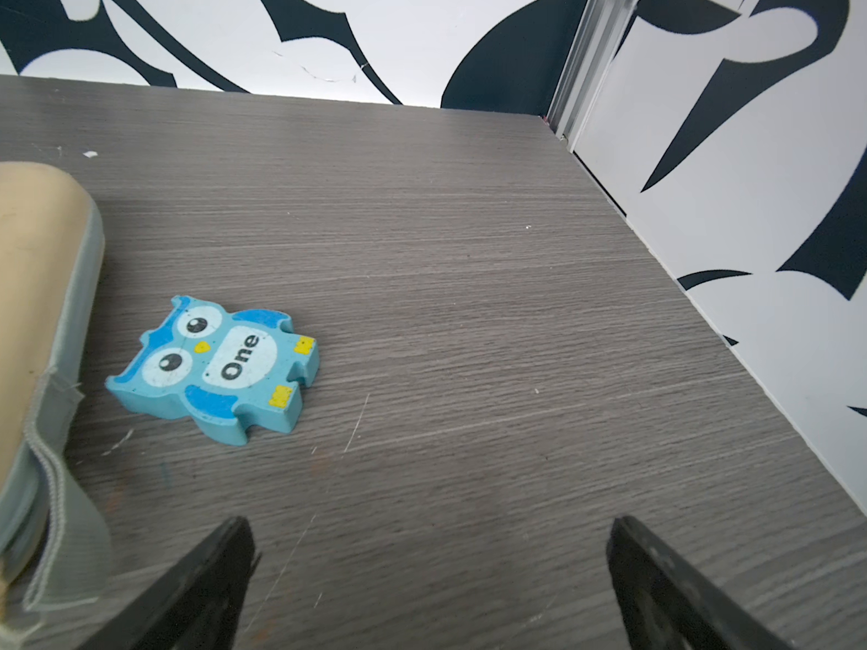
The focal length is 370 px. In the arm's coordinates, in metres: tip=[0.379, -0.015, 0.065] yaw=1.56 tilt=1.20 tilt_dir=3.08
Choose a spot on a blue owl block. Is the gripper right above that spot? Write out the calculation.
Blue owl block: at (220, 369)
Spot straight below the gripper: (411, 578)
Gap right in the image ≈ -0.083 m
Gap up in the image ≈ 0.064 m
Image right, in the arm's axes = (cos(yaw), sin(yaw)) = (cos(1.56), sin(1.56)) = (0.011, 1.000)
Image up, in the arm's axes = (-sin(yaw), cos(yaw)) = (-1.000, 0.011)
Move = gap right × image right + gap up × image up = -0.083 × (0.011, 1.000) + 0.064 × (-1.000, 0.011) = (-0.065, -0.082) m
New position = tip + move = (0.379, -0.015) + (-0.065, -0.082) = (0.314, -0.097) m
Length of the move = √((-0.065)² + (-0.082)²) = 0.105 m
Lined up (within 0.02 m)? 0.105 ≥ 0.02, so no
